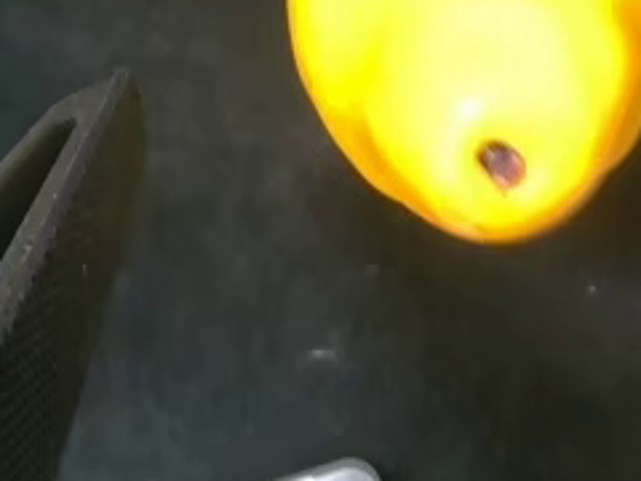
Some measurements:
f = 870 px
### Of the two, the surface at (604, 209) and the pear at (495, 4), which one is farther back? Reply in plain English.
Comparing how far the surface at (604, 209) and the pear at (495, 4) are from the camera, the farther is the surface at (604, 209).

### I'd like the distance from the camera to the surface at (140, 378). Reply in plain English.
The distance between the lens and the surface at (140, 378) is 0.206 m.

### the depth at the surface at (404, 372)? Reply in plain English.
The distance from the camera to the surface at (404, 372) comes out to 0.195 m.

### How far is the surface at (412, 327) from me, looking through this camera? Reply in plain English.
From where the picture was taken, the surface at (412, 327) is about 0.191 m away.

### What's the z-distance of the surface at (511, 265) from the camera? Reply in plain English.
Along the camera's viewing axis, the surface at (511, 265) is 0.183 m out.

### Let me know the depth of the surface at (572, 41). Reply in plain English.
From the lens, the surface at (572, 41) is about 0.096 m away.

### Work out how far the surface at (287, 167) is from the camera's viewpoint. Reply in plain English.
The surface at (287, 167) sits 0.183 m from the camera.

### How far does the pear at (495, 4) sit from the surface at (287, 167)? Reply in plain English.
The distance separating the surface at (287, 167) and the pear at (495, 4) is roughly 0.091 m.

